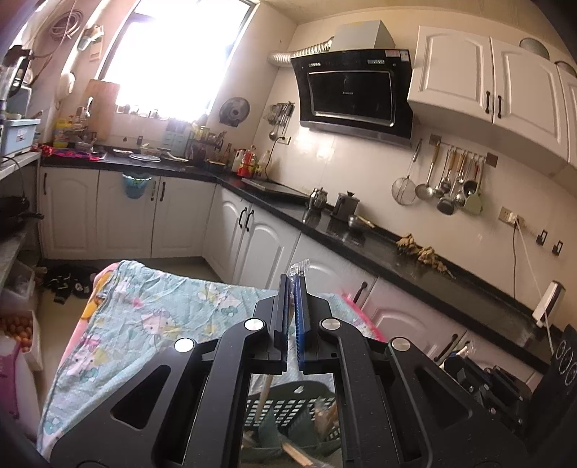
Question: Does the camera see point (x=156, y=218) at a greater distance than point (x=385, y=301)? Return a boolean.
Answer: true

Question: Along the viewing direction, how far away is point (x=276, y=181)?
Answer: 190 centimeters

Question: distance from camera to point (x=183, y=254)?
Answer: 154 centimeters

Question: How much distance separates the camera from point (x=406, y=70)?
Answer: 81 centimeters

Question: What distance is point (x=151, y=113) from the camera at?
Answer: 140 centimeters

Question: how far away is point (x=406, y=70) from point (x=385, y=301)
Answer: 112 centimeters

